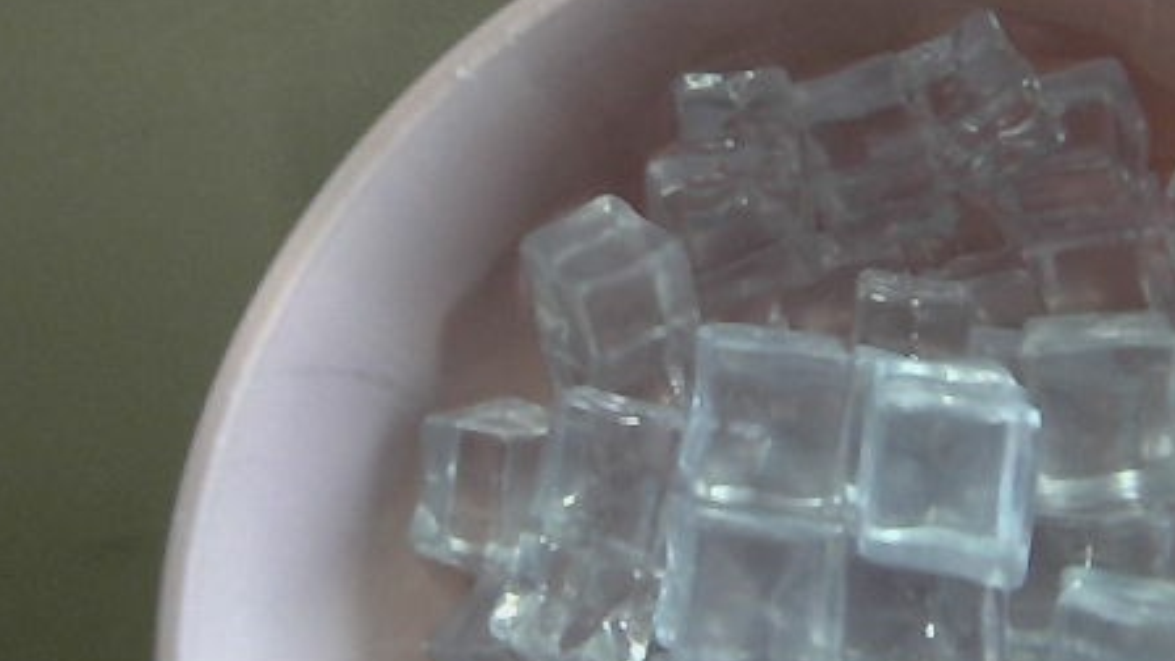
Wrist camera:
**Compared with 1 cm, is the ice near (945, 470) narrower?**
no

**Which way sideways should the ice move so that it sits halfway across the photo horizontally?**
left

